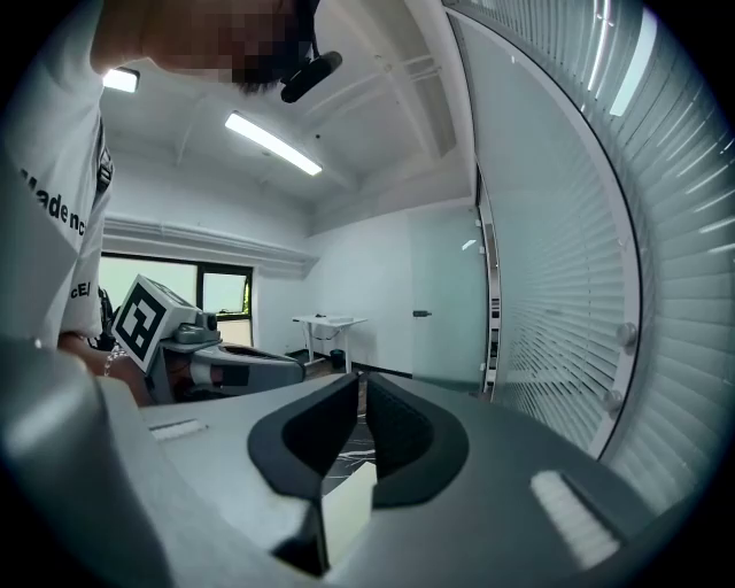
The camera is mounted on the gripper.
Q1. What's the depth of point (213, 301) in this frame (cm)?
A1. Point (213, 301) sits about 231.2 cm away.

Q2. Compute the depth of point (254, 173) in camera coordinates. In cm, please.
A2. Maybe 232.4 cm.

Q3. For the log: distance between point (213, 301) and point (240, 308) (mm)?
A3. Around 510 mm.

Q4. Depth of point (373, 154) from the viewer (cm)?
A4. 234.9 cm.

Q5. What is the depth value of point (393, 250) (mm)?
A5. Approximately 2455 mm.

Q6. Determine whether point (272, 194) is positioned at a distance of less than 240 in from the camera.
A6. Yes

